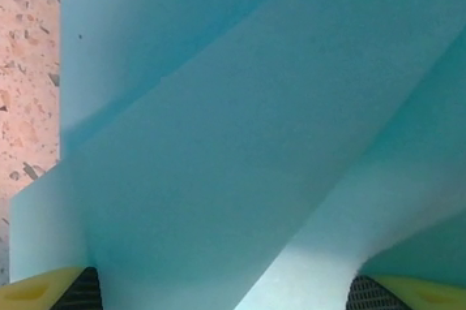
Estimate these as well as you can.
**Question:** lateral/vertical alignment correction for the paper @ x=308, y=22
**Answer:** 1.1 cm right / 4.9 cm up

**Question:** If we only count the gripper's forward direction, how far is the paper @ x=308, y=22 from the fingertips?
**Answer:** Around 0.5 cm

